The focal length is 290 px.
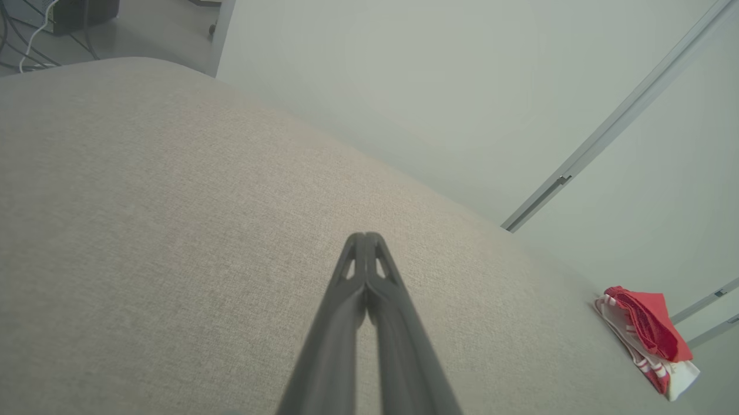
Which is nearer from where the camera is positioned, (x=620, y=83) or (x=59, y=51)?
(x=620, y=83)

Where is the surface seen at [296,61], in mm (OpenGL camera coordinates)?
(-182, 367, -735)

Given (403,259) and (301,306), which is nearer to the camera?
(301,306)

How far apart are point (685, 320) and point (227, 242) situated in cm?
184.9

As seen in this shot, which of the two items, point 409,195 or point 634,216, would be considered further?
point 634,216

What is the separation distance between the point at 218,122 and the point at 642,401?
25.65 inches

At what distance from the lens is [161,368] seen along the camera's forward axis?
0.15m

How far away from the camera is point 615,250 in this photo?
100.8cm

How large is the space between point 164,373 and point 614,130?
1063 mm

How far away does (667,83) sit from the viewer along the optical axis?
0.72 metres

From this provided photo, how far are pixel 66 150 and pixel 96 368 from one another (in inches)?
7.02

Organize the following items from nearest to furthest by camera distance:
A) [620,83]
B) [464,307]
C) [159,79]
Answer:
1. [464,307]
2. [159,79]
3. [620,83]

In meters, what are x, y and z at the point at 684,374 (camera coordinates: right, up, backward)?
(0.502, -0.265, -0.414)

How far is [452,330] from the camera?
0.27 meters

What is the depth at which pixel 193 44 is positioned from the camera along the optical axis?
1.62 metres

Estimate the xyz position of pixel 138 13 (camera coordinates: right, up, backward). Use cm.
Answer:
(-129.6, 109.4, -158.4)

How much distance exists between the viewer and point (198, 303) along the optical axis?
0.18m

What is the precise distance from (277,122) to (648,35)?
887 mm

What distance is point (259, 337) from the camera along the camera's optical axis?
0.607 ft

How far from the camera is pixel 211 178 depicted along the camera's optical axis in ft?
0.86

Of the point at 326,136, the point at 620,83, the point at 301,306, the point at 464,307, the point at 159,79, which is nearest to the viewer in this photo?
the point at 301,306

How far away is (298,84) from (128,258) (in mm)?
683

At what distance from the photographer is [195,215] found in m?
0.23
